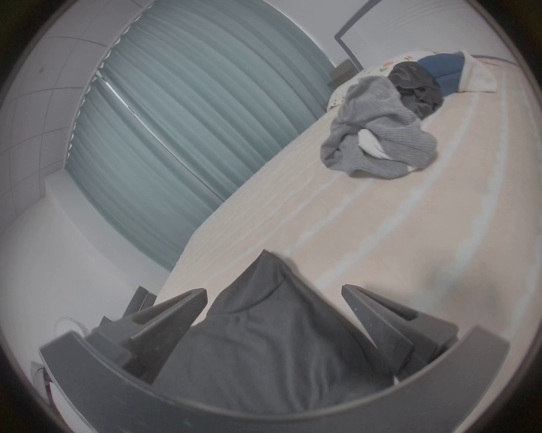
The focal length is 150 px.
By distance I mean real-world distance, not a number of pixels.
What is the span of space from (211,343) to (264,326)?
0.348ft

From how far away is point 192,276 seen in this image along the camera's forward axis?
1.490ft

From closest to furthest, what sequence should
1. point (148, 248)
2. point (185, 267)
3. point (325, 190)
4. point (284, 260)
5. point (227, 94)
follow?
point (284, 260) → point (325, 190) → point (185, 267) → point (227, 94) → point (148, 248)

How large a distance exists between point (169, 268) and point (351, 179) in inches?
103.63

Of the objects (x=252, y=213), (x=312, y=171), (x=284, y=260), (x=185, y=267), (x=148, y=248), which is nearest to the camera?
(x=284, y=260)

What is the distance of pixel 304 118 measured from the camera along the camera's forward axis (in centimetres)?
115.2

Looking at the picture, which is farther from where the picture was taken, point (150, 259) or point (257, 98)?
point (150, 259)

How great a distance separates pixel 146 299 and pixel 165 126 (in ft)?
6.941

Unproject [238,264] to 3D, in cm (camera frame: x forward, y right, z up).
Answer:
(29.0, -6.7, -9.9)

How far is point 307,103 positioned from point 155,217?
2.064 metres

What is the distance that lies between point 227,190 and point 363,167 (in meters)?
1.358

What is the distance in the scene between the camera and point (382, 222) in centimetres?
13.6

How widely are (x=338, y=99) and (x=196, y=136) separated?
1184 millimetres

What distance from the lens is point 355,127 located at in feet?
0.702

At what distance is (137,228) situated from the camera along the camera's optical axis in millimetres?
1554

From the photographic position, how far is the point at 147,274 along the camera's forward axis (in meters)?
1.668

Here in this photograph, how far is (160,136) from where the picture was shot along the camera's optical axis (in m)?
1.091

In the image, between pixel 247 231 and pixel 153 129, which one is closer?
pixel 247 231

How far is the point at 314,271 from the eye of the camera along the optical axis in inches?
6.25

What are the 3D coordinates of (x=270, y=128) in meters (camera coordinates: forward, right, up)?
(1.175, 0.001, 0.779)

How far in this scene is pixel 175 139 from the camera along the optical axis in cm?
112.9

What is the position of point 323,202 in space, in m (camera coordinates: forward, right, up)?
(0.234, 0.089, 0.024)

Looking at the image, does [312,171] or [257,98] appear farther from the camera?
[257,98]
